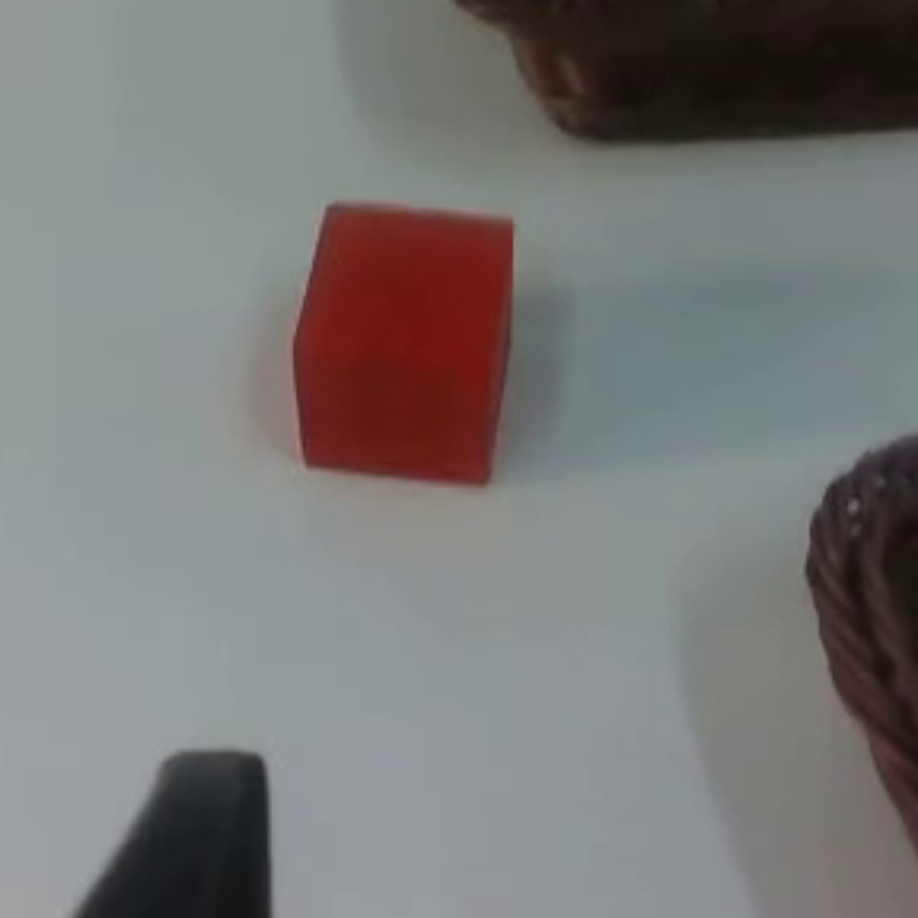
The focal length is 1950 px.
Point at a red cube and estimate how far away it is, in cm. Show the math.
Location: (403, 345)
Endpoints: (385, 477), (418, 208)
Apparent size = sqrt((418 - 385)**2 + (477 - 208)**2) = 271 px
Real size ~ 6.8 cm
Distance from the camera = focal length * real size / apparent size = 1950 * 6.8 / 271 = 48.9 cm
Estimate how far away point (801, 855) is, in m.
0.429
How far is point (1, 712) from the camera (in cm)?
46.2
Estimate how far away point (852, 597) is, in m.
0.398
